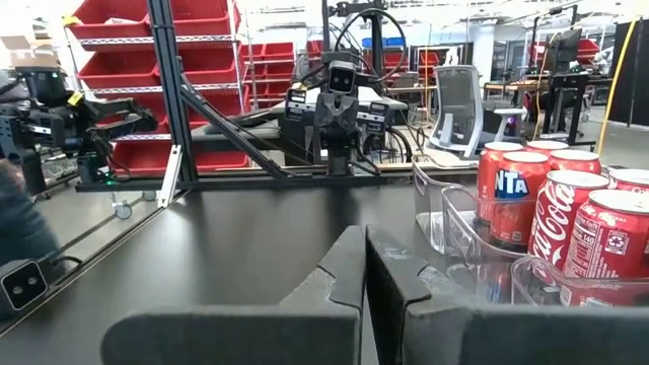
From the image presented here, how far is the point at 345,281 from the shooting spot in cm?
6.8

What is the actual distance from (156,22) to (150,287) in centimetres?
54.1

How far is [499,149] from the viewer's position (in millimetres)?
492

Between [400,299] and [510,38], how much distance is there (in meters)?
5.763

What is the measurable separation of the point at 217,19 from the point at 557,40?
3.674m

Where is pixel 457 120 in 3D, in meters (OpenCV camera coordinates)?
(1.076, -0.538, 2.740)

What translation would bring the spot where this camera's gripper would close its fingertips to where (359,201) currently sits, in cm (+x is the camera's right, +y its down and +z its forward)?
(5.2, 1.5, 56.0)

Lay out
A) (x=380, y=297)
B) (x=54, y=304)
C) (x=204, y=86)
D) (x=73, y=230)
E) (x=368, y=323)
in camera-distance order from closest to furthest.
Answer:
(x=380, y=297) → (x=368, y=323) → (x=54, y=304) → (x=73, y=230) → (x=204, y=86)

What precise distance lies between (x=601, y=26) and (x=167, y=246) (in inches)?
235.30

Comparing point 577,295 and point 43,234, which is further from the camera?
point 43,234

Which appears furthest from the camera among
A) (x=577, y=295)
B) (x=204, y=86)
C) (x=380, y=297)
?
(x=204, y=86)

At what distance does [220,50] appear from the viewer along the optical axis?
8.053 ft

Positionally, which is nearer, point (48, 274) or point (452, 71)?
point (48, 274)

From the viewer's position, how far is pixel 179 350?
0.119ft

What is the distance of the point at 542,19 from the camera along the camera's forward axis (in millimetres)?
4564

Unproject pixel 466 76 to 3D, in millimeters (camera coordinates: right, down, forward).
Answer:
(1123, -879, 2665)

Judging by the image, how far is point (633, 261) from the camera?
0.275 meters

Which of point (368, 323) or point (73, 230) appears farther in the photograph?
point (73, 230)

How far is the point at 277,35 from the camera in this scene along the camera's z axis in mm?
5020

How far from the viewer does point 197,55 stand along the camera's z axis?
2472mm

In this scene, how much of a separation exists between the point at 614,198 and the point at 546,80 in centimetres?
440.7

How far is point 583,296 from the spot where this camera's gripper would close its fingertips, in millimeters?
256

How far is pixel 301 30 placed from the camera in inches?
194.36

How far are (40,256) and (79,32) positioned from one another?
2.697 m

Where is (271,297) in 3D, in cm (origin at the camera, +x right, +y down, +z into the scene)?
(-6.8, 13.3, 38.8)

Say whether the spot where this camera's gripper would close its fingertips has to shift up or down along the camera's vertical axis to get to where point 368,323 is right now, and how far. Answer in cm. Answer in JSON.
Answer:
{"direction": "down", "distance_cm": 12.5}

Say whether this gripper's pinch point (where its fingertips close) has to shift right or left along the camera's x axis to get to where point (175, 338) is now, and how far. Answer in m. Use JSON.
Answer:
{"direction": "left", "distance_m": 0.027}
